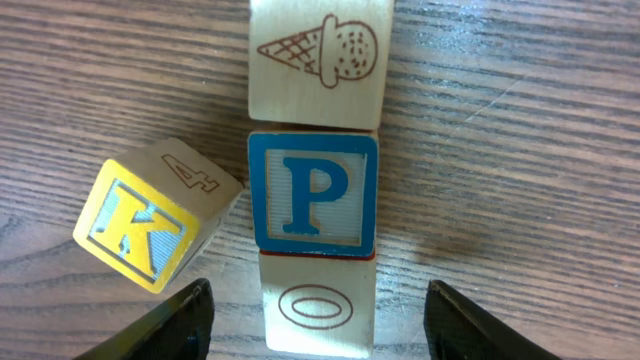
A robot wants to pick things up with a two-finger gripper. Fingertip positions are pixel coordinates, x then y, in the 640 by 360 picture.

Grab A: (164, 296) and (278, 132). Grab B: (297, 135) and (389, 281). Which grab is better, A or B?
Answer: A

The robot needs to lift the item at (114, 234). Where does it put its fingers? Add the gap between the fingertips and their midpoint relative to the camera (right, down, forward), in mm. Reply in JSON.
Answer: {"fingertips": [[152, 108], [249, 251]], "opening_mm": 55, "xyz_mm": [-37, 2, 104]}

